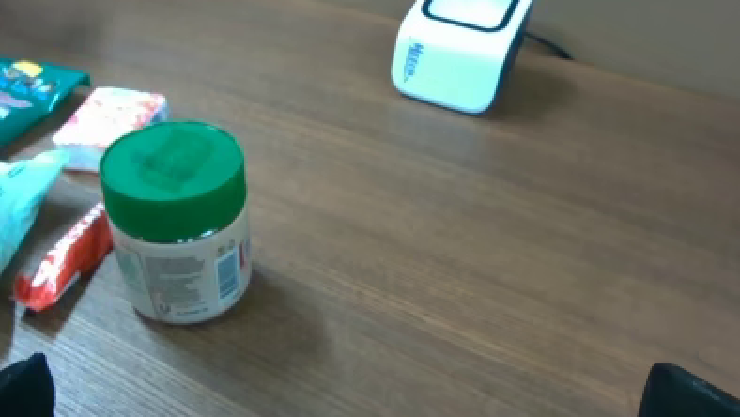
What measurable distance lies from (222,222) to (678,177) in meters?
0.344

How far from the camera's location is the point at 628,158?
1.531 ft

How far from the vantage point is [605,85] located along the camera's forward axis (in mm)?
562

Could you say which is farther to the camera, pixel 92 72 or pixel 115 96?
pixel 92 72

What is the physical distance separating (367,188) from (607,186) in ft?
0.562

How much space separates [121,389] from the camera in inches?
10.96

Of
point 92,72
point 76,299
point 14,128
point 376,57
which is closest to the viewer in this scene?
point 76,299

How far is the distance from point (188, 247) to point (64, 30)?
415mm

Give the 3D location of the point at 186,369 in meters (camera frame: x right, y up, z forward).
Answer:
(-0.087, -0.076, 0.289)

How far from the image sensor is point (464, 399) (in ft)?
0.954

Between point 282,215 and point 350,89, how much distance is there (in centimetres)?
17.7

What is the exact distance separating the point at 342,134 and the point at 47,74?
236mm

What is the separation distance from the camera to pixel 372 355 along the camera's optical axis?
30.6cm

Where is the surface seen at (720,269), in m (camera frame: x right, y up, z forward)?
(0.212, -0.036, 0.378)

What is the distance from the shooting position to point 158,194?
255 mm

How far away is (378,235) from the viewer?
375 millimetres

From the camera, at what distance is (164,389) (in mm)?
280

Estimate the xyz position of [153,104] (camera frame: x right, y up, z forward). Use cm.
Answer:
(-15.5, 7.4, 42.4)

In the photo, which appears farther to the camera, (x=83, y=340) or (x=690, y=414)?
(x=83, y=340)

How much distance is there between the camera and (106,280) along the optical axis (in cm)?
32.8

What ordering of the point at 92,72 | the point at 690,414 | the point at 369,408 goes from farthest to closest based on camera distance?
the point at 92,72
the point at 369,408
the point at 690,414

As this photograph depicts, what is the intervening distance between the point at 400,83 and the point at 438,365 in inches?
10.75

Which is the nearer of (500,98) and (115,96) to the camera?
(115,96)
